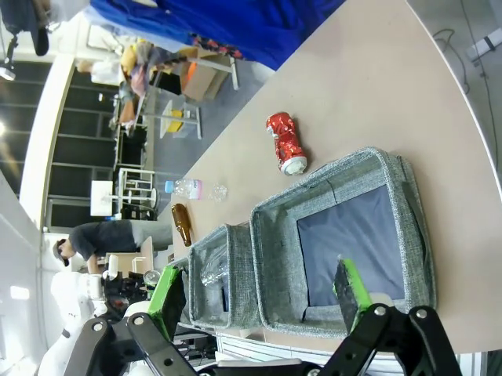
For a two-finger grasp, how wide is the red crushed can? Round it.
Roughly 5 centimeters
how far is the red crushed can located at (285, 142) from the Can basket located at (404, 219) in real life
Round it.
Roughly 29 centimeters
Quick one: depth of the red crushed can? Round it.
Roughly 52 centimeters
